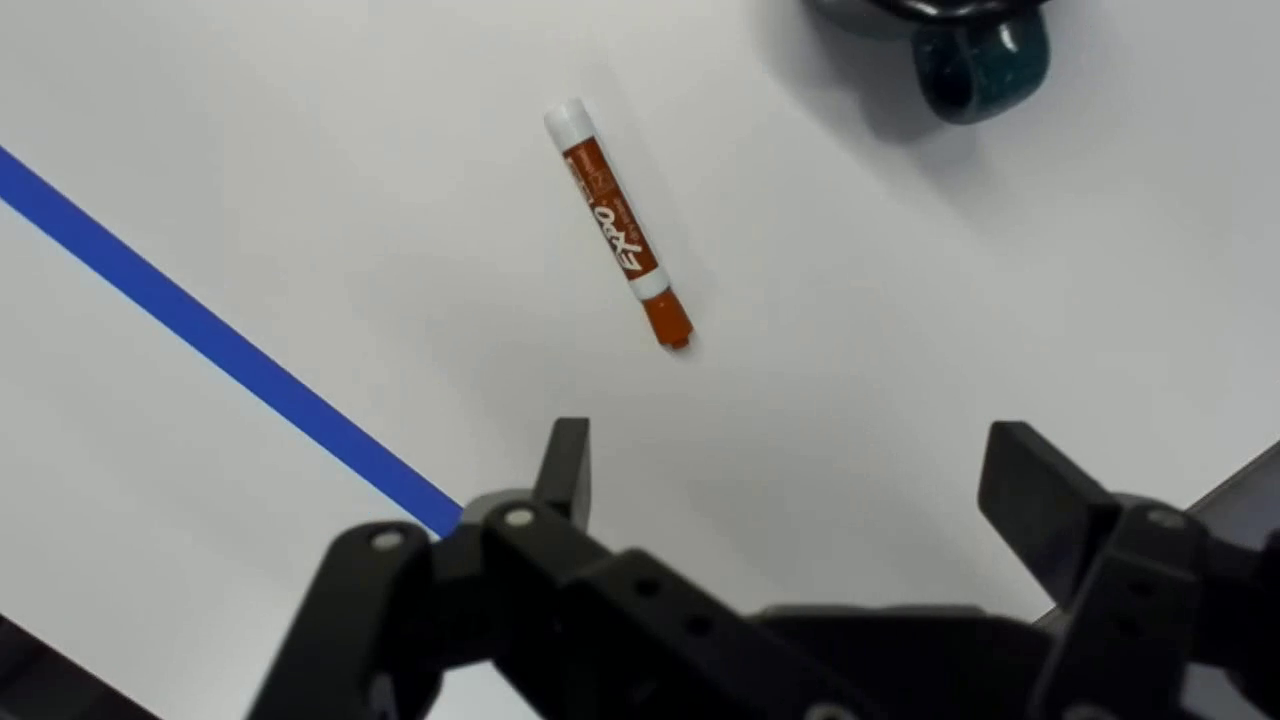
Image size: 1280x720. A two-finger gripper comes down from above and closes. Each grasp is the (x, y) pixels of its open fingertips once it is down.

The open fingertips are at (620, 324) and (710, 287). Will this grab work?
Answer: Yes

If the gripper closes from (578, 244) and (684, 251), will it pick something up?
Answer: No

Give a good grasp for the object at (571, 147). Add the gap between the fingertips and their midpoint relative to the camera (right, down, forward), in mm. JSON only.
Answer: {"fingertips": [[592, 256], [662, 223]], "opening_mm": 37, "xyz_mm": [-9, -58, 344]}

